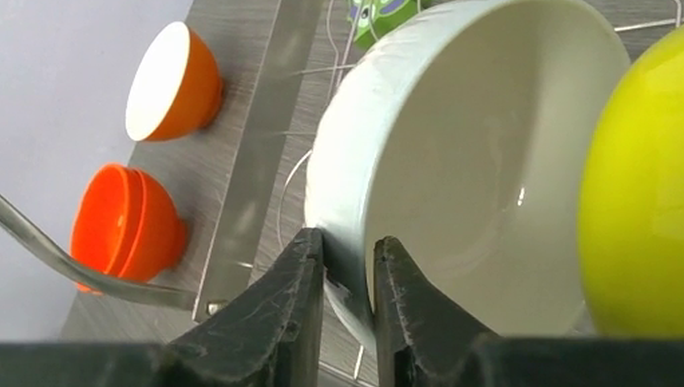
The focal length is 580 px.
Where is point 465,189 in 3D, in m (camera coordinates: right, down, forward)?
(0.042, -0.001, 0.194)

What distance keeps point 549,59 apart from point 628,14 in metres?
0.12

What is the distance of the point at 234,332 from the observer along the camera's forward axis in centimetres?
8.3

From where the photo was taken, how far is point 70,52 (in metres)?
0.69

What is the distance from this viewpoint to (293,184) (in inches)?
16.64

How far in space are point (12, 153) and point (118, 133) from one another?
0.12m

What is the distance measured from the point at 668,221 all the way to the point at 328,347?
276 millimetres

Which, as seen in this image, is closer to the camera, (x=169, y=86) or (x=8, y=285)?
(x=169, y=86)

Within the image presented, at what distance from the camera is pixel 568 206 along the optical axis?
0.632ft

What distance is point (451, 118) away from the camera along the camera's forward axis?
182 millimetres

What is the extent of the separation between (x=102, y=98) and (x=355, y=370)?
55.1 centimetres

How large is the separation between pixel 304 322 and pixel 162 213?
0.42m

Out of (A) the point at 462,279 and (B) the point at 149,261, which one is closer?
(A) the point at 462,279

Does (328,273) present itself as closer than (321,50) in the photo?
Yes

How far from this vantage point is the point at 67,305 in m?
0.77

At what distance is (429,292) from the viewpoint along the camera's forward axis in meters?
0.10

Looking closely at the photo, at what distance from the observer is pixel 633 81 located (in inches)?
4.37

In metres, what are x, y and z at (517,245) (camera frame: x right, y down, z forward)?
(0.061, 0.018, 0.199)

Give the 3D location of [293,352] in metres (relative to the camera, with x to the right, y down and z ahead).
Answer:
(-0.006, 0.021, 0.078)

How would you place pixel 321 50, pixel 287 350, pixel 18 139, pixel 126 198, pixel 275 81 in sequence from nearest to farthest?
pixel 287 350 → pixel 275 81 → pixel 321 50 → pixel 126 198 → pixel 18 139

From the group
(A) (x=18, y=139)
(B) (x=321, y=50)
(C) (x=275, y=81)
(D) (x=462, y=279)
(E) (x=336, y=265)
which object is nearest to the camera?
(E) (x=336, y=265)

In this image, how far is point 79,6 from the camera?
2.248 ft

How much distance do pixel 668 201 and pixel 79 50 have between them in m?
0.73
